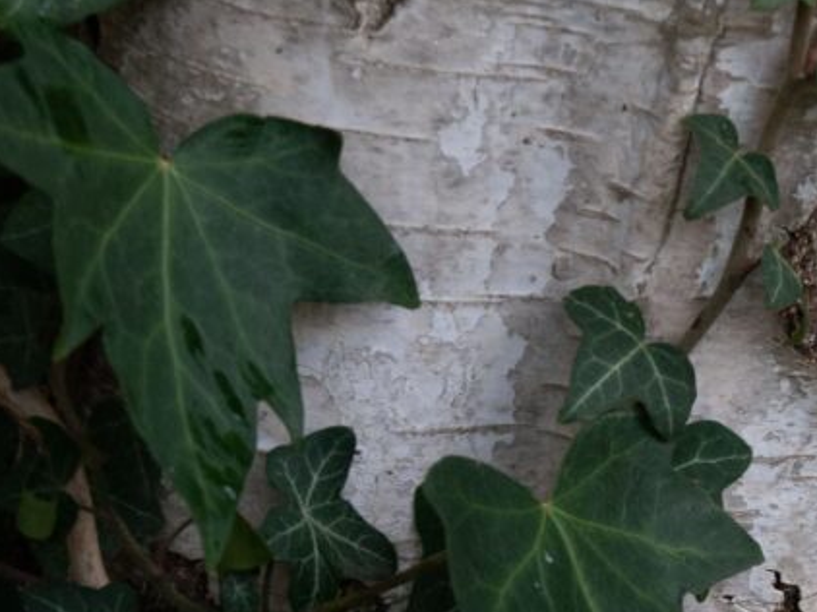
Query: What is the depth value of the dark green ivy leaf located at x=184, y=254?
Result: Approximately 21.5 inches
